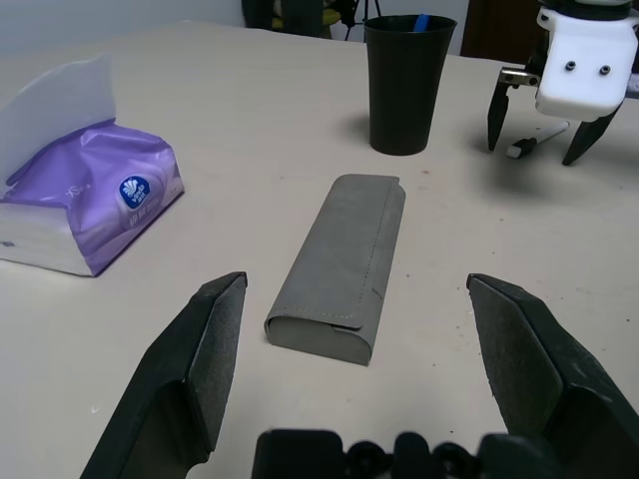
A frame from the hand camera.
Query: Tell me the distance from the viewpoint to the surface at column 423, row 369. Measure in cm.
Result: 20.1 centimetres
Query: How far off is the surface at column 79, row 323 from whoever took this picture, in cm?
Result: 23.6 centimetres
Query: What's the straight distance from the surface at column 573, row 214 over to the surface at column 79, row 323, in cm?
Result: 35.4 centimetres
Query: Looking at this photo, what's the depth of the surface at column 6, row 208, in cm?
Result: 24.5 centimetres
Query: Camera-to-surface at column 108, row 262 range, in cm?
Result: 27.4 centimetres
